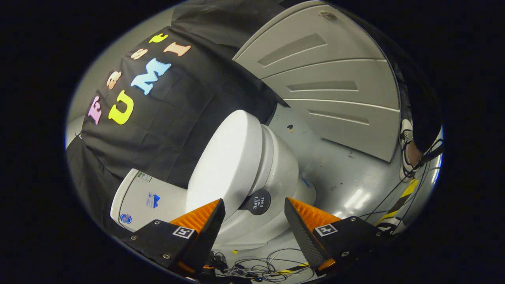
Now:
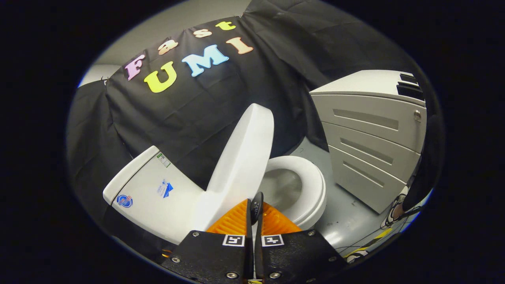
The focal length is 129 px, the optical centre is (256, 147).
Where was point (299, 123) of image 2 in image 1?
[266, 92]
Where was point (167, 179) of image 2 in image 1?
[152, 192]
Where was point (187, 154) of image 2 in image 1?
[176, 164]
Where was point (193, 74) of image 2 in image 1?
[145, 92]
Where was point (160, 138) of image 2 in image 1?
[146, 161]
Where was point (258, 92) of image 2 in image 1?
[212, 81]
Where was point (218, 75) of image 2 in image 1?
[167, 83]
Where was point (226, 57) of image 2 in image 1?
[168, 64]
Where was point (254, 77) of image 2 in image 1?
[200, 70]
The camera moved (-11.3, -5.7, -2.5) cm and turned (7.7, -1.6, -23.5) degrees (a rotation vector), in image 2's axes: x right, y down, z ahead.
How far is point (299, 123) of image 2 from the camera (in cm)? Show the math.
In image 1: (266, 92)
Lens distortion: too large to triangulate
Estimated depth ≈ 109.8 cm
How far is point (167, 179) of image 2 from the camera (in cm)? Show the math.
In image 1: (152, 192)
Lens distortion: too large to triangulate
Estimated depth ≈ 33.0 cm
